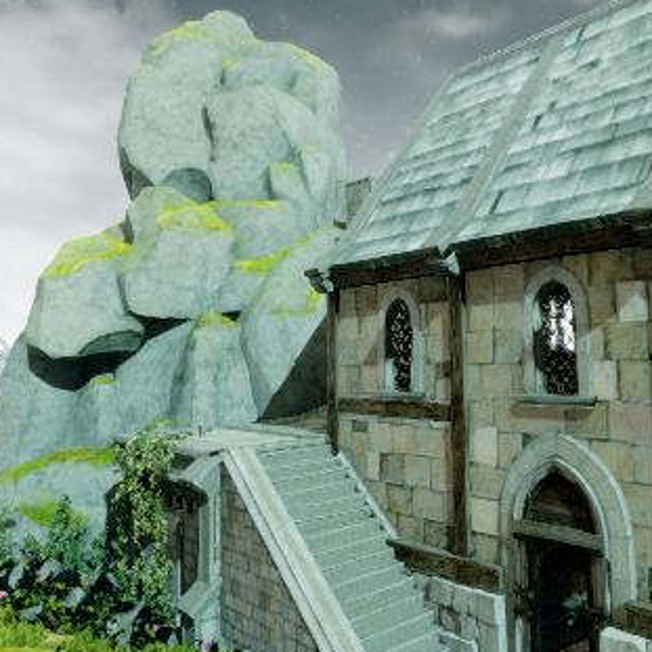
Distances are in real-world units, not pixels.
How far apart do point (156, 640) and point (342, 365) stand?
6.58 m

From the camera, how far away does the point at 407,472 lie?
44.5 ft

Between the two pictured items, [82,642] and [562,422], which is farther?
[82,642]

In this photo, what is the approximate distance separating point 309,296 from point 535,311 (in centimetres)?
1131

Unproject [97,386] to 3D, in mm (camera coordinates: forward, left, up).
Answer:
(21710, 6504, -1719)

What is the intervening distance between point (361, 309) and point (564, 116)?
5.93 m

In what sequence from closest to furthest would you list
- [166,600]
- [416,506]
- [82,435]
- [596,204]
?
[596,204]
[416,506]
[166,600]
[82,435]

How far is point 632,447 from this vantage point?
9448 mm

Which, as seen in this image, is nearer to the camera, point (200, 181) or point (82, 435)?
point (82, 435)

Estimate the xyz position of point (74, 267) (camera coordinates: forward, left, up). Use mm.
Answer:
(21356, 7083, 1797)

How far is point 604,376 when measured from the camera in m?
9.84

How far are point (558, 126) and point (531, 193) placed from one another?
6.27 ft

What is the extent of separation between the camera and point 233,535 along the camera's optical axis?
13.6 m

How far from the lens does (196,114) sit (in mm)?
25368

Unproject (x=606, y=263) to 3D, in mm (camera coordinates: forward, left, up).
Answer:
(9822, -4387, 992)

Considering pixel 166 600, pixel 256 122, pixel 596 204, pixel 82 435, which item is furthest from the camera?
pixel 256 122

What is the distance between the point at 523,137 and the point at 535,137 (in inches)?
15.9

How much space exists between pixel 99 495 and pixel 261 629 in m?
9.41

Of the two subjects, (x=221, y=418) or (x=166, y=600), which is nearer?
(x=166, y=600)

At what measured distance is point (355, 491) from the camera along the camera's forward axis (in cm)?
1476

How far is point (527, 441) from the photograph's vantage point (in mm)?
11079

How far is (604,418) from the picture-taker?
9840 millimetres

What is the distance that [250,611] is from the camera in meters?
13.1
